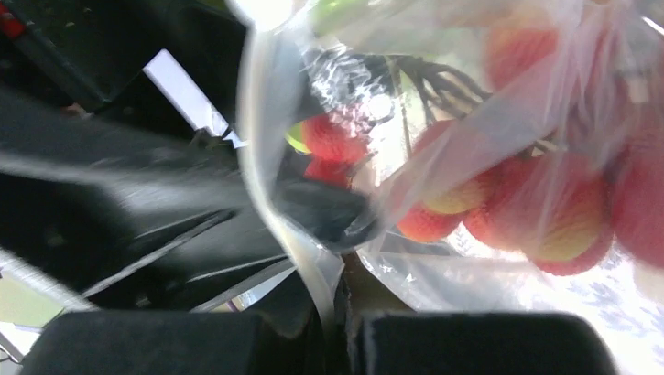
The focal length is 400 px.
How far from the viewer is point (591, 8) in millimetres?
191

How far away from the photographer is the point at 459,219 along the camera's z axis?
7.12 inches

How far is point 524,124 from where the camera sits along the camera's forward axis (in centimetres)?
18.0

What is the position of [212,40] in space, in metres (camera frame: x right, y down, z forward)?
(-0.044, -0.054, 0.146)

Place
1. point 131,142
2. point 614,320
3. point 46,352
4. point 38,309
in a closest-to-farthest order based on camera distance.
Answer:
point 46,352
point 131,142
point 614,320
point 38,309

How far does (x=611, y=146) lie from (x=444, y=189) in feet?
0.269

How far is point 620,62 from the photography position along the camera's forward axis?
18.4cm

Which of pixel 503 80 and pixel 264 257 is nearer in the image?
pixel 264 257

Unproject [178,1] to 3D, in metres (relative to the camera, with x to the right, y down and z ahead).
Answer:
(-0.054, -0.065, 0.138)

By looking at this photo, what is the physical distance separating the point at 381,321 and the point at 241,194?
0.227 feet

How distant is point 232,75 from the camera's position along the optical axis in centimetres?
15.4

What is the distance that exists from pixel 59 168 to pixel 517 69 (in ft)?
0.599

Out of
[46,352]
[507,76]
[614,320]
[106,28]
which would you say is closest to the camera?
[46,352]

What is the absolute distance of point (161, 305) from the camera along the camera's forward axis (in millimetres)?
122

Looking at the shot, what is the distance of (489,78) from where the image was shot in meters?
0.186

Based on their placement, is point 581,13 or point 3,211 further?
point 581,13

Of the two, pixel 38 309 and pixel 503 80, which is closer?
pixel 503 80

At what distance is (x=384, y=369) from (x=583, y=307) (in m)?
0.268

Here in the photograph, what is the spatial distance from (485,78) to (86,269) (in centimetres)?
17.7

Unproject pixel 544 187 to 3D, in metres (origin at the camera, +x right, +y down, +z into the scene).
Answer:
(0.094, 0.000, 0.173)

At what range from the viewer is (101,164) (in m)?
0.087

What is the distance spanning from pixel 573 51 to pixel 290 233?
0.556 feet

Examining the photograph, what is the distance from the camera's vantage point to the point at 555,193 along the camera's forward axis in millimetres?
172
